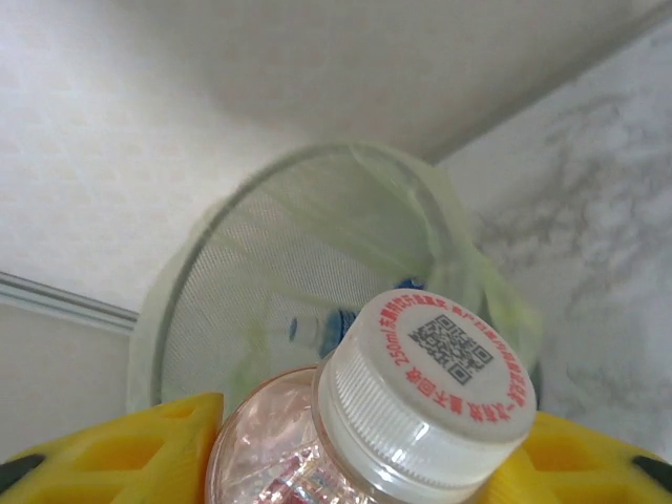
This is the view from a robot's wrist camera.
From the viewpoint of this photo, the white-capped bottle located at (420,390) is 0.055 m away.
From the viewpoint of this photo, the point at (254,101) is 0.513 m away.
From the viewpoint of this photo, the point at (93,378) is 0.787 m away.
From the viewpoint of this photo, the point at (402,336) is 0.062 m away.
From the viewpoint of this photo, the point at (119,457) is 0.071 m away.
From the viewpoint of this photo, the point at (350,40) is 0.470 m away.
